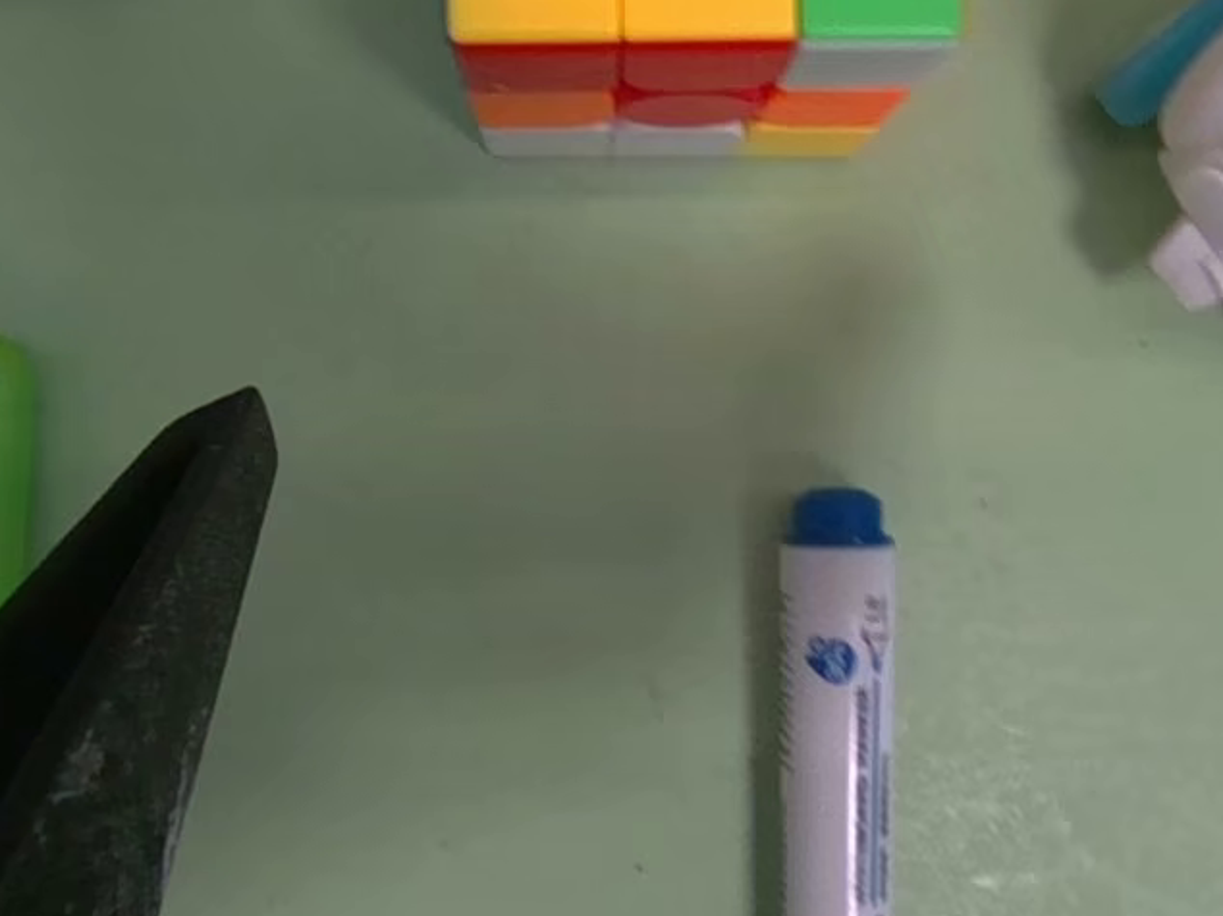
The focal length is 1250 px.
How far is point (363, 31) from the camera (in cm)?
18.3
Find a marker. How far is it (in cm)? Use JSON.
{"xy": [840, 550], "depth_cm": 17.2}
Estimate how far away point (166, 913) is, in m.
0.183
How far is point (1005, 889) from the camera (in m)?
0.191
